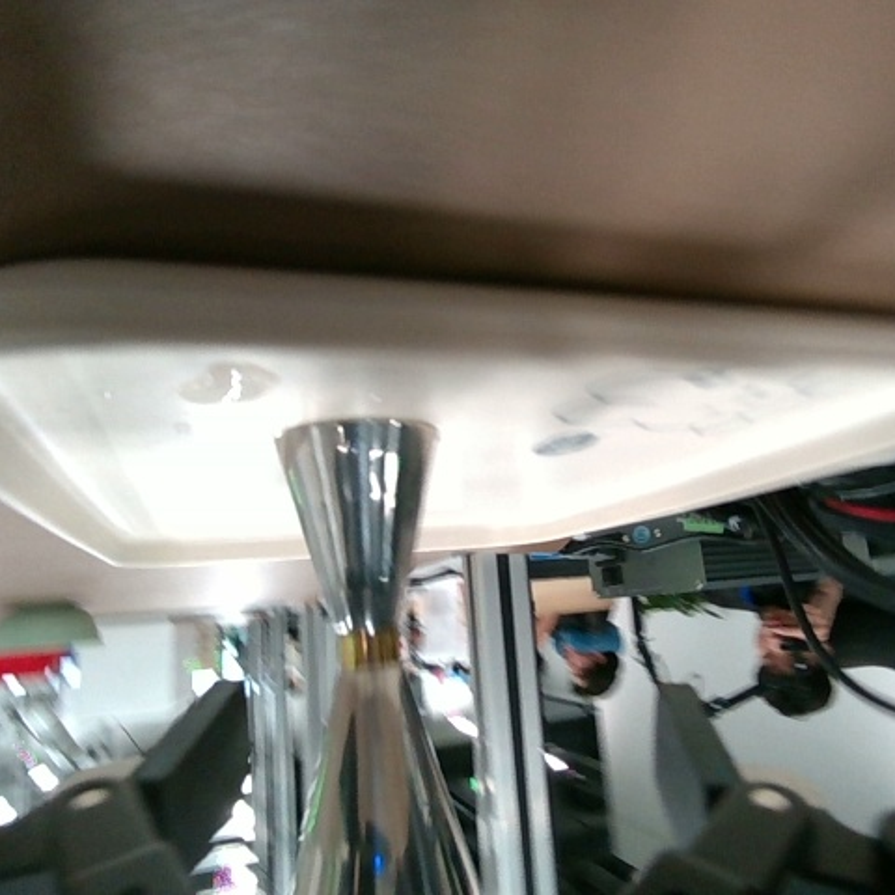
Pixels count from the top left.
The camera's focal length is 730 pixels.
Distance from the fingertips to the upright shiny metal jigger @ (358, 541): 1.9 inches.
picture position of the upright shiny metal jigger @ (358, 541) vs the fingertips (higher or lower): Higher.
